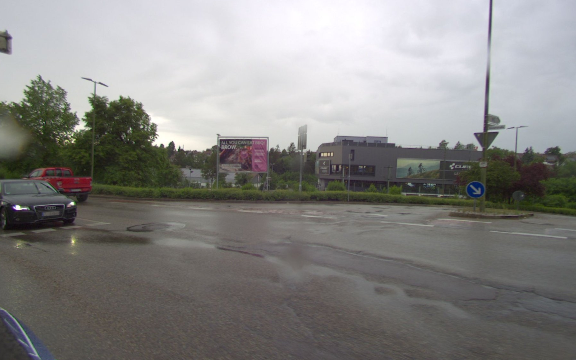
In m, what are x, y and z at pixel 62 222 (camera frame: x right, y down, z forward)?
(-7.22, 1.33, 9.97)

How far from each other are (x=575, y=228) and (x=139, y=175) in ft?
84.3

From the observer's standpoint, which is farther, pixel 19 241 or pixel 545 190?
pixel 545 190

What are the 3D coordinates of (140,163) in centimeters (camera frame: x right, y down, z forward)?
(-1230, -133, 2606)

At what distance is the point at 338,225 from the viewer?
31.2ft

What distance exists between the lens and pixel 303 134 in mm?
19329

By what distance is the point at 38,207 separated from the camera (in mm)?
8999

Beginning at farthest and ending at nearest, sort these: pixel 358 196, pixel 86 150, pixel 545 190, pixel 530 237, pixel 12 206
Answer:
pixel 545 190 > pixel 86 150 > pixel 358 196 > pixel 12 206 > pixel 530 237

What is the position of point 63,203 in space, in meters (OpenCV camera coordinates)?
(-6.76, 0.70, 9.38)

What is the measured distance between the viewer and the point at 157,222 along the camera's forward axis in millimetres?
10298

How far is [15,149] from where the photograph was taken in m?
24.9

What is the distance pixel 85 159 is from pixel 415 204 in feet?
80.0

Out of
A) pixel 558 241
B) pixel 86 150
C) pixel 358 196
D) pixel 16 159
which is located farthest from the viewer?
pixel 16 159

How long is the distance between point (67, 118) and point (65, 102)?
3261 mm

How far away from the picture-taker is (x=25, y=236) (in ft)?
26.7

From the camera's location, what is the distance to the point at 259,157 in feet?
65.5

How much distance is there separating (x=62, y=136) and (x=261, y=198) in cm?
2102

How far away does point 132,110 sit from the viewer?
91.0 feet

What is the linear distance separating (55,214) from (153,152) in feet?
62.8

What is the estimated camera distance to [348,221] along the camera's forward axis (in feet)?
34.0

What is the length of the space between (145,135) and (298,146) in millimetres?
12657

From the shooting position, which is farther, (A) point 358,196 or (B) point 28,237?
(A) point 358,196

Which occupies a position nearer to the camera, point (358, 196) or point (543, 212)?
point (358, 196)
